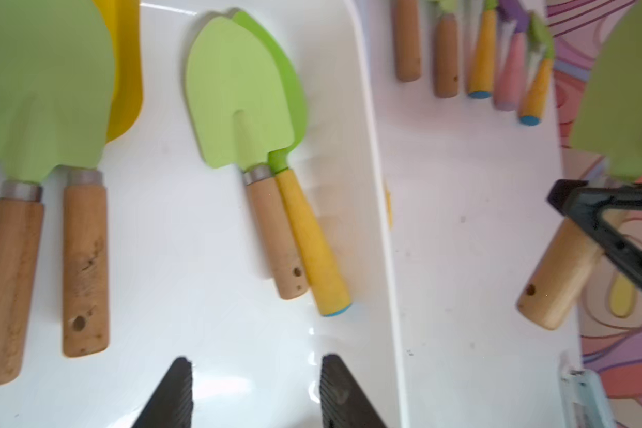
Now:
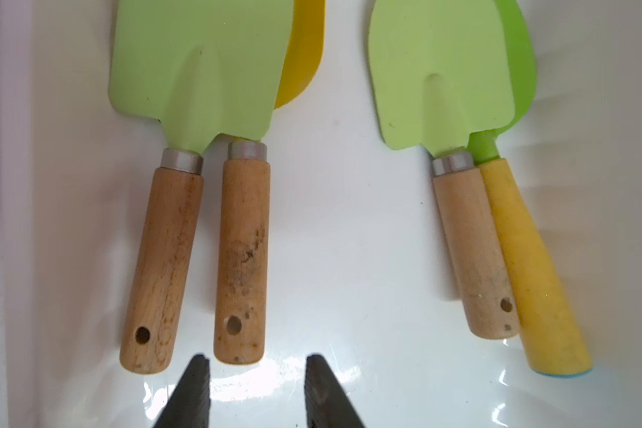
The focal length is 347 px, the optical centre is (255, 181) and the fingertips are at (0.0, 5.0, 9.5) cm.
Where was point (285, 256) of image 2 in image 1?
[125, 260]
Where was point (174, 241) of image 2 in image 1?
[17, 260]
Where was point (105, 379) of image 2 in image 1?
out of view
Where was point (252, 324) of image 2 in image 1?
[95, 319]
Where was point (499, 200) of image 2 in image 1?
[289, 199]
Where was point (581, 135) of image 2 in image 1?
[333, 150]
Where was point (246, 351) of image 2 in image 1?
[91, 342]
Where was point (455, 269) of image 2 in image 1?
[265, 252]
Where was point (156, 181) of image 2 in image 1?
out of view
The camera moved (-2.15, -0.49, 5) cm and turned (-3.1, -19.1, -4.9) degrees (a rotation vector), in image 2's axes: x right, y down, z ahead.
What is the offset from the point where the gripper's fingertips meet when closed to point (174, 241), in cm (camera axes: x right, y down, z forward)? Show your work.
In image 1: (17, 260)
Lens distortion: small
Without the rotation = (17, 260) rotated by (3.1, 19.1, 4.9) degrees = (157, 217)
Parallax in y = 217 - 241 = -24 px
Pixels from centre = 217 - 181 = 36 px
Depth = (focal length × move down - pixels from centre × move ahead) / parallax = (347 × (-0.49) - 36 × 5) / (-24) = (-170.03 - 180) / (-24) = -350.03 / (-24) = 14.6 cm
Right of the camera = (x - centre x) × depth / focal length = (174 - 255) × 14.6 / 347 = -3.4 cm
Down from the camera = (y - centre y) × depth / focal length = (241 - 181) × 14.6 / 347 = 2.5 cm
From the fingertips = (right, down, depth) - fingertips = (-3.4, 2.5, 14.6) - (0.0, 5.0, 9.5) = (-3.4, -2.5, 5.1) cm
Between the fingers? no
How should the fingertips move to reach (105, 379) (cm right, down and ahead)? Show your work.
In image 1: out of view, so can't triangulate
Estimated depth ≈ 15.2 cm
Right of the camera ≈ -6.6 cm
Down from the camera ≈ 8.2 cm
From the fingertips = (right, down, depth) - fingertips = (-6.6, 8.2, 15.2) - (0.0, 5.0, 9.5) = (-6.6, 3.2, 5.7) cm
Between the fingers? no
